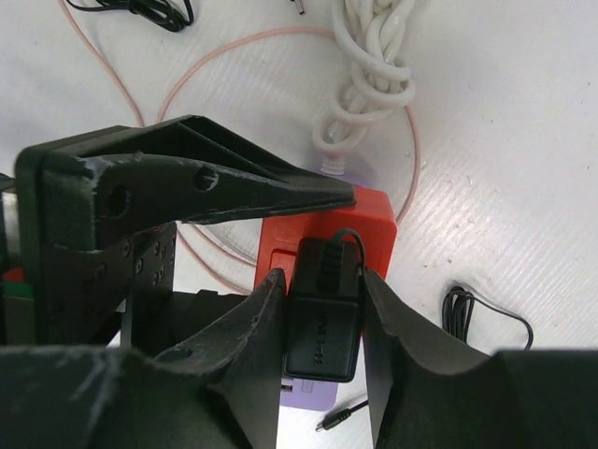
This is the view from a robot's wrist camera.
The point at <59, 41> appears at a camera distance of 27.6 centimetres.
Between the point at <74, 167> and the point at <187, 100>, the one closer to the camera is the point at <74, 167>.
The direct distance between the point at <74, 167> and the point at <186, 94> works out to 18.7 centimetres.
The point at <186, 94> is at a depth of 26.8 centimetres.
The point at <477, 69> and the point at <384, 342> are 21.2 centimetres apart.
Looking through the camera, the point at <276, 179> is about 14.5 centimetres away.
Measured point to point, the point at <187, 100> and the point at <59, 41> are 9.3 centimetres apart.
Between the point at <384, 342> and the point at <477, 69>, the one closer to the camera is the point at <384, 342>.
